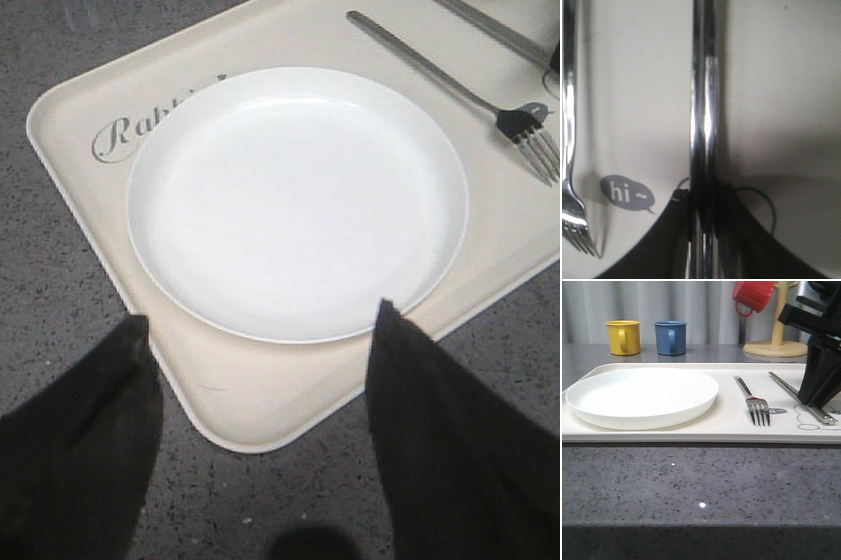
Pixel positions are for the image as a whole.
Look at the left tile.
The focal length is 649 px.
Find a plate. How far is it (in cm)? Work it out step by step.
Pixel: (299, 202)
Opposite edges: (126, 205), (467, 205)
Size in the image = 467 − 126 = 341 px
Physical size ≈ 18.2 cm
Depth = focal length × physical size / size in the image = 649 × 18.2 / 341 = 34.6 cm
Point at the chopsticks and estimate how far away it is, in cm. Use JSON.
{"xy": [507, 38], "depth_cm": 43.6}
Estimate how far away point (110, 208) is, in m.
0.37
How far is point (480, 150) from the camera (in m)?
0.38
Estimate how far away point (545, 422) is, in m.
0.30
